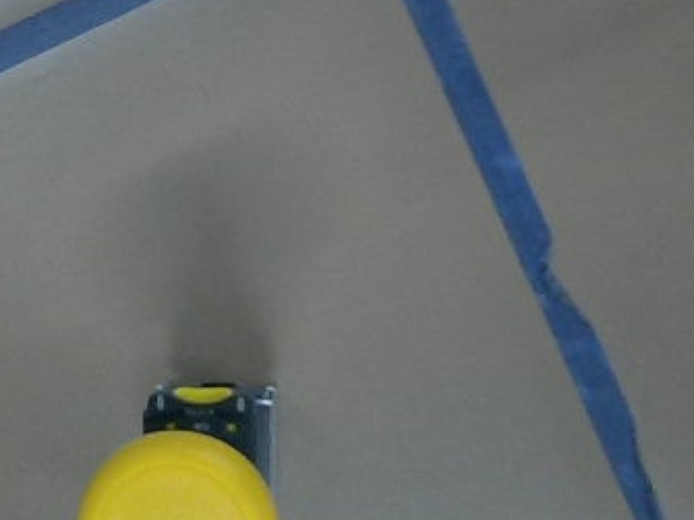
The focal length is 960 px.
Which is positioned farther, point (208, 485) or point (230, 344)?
point (230, 344)

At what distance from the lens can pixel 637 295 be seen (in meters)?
0.249

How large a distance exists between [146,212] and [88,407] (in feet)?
0.177

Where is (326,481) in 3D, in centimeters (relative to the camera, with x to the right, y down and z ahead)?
(-0.5, 5.8, 25.1)

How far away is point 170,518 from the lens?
0.573 ft

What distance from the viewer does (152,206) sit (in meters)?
0.248

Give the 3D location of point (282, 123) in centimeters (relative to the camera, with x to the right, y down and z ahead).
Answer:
(-1.7, -3.5, 24.8)

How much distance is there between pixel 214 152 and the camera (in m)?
0.248

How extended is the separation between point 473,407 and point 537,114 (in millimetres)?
76

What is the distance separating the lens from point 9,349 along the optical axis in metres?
0.250

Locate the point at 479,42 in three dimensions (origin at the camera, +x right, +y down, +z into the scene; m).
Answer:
(0.033, -0.055, 0.247)

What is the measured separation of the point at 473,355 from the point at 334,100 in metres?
0.074

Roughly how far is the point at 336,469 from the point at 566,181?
0.307 feet

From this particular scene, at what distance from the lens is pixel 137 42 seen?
0.811 ft

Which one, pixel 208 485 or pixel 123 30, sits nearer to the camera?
pixel 208 485

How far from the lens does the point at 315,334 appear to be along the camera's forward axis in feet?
0.819

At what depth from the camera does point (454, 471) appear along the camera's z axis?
25.1 cm

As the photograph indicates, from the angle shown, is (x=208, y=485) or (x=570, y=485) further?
(x=570, y=485)

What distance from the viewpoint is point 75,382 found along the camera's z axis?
0.820 feet

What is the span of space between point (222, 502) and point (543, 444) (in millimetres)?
105
